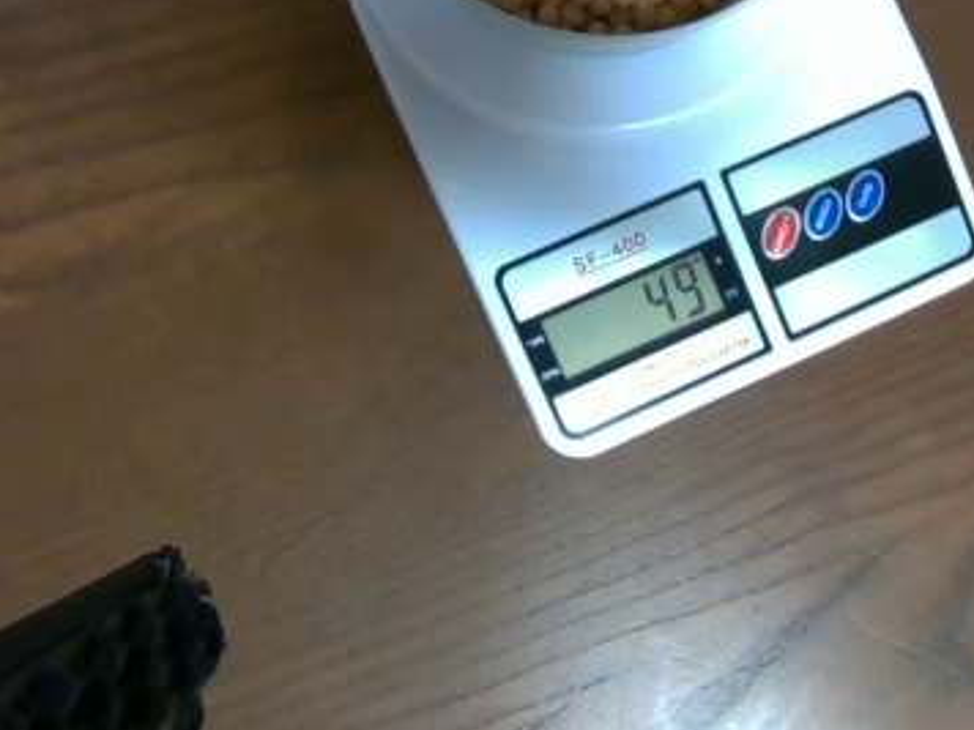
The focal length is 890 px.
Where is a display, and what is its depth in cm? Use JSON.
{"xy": [660, 302], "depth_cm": 26.3}
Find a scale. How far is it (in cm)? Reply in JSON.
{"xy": [704, 192], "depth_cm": 26.4}
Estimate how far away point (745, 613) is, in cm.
27.7
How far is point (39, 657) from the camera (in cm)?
7.3
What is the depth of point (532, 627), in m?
0.27
